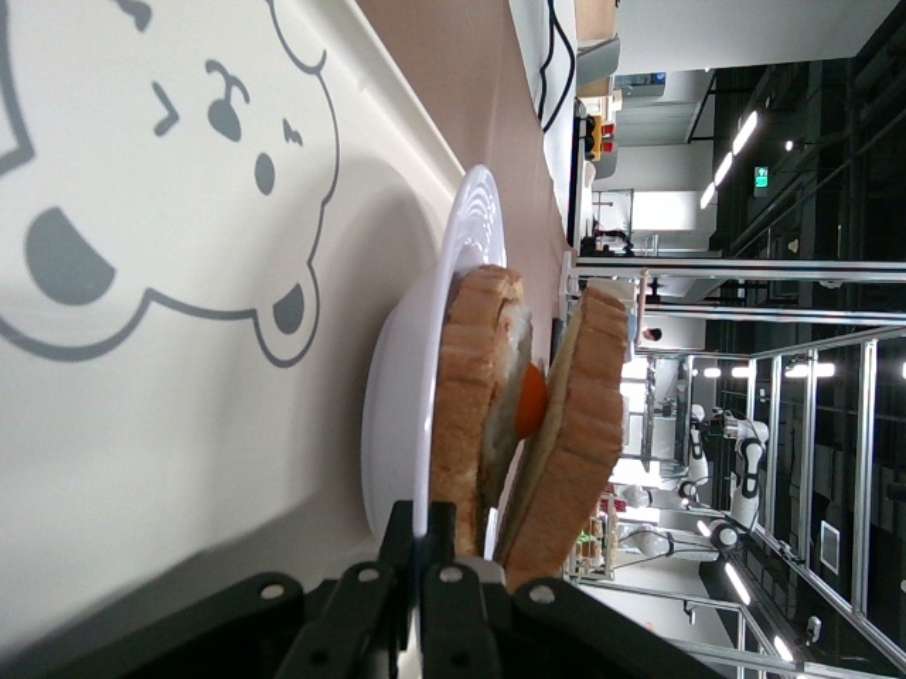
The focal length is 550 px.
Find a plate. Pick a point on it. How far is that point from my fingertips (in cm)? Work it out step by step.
Where the fingertips would meet: at (423, 553), depth: about 16.4 cm
Plate: at (398, 416), depth: about 15.9 cm
Forward = object depth - fingertip depth = 15.9 - 16.4 = -0.5 cm
Right of the fingertips: about -0.7 cm
Down from the fingertips: about -4.2 cm
Straight-line distance = sqrt(forward^2 + right^2 + down^2) = sqrt((-0.5)^2 + (-0.7)^2 + (-4.2)^2) = 4.3 cm
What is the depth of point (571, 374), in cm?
16.9
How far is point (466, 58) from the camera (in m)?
0.346
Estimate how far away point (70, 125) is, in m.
0.092
